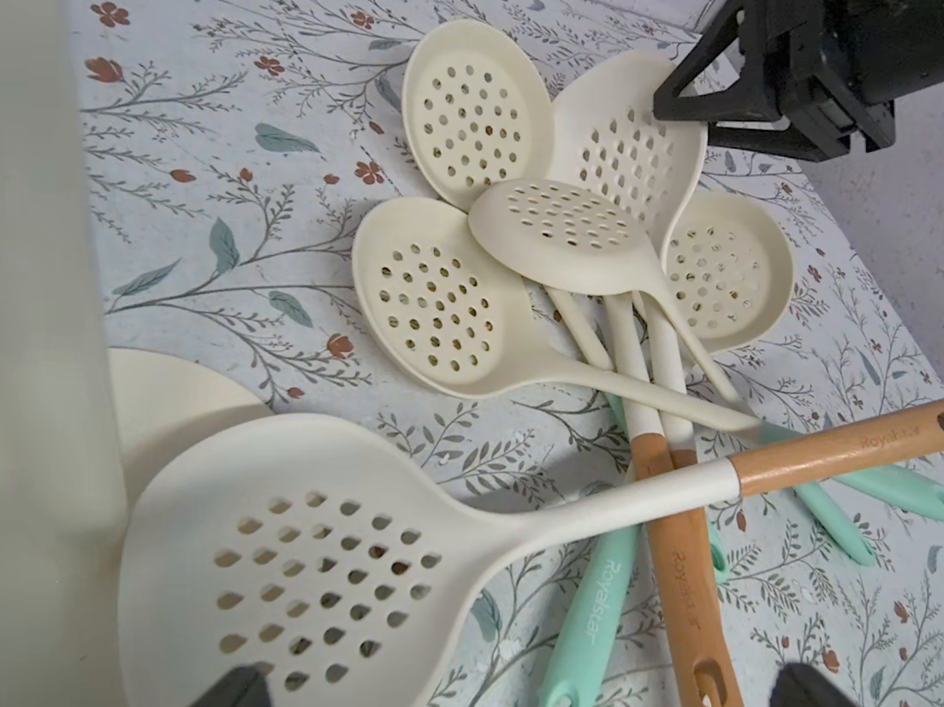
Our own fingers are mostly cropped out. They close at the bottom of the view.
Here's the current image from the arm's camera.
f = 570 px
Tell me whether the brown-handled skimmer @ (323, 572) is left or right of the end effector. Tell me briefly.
Should be left.

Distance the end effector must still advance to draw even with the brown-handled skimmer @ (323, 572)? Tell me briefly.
9 cm ahead.

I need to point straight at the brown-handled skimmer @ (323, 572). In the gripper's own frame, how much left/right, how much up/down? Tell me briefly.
It's 8 cm to the left and 7 cm down.

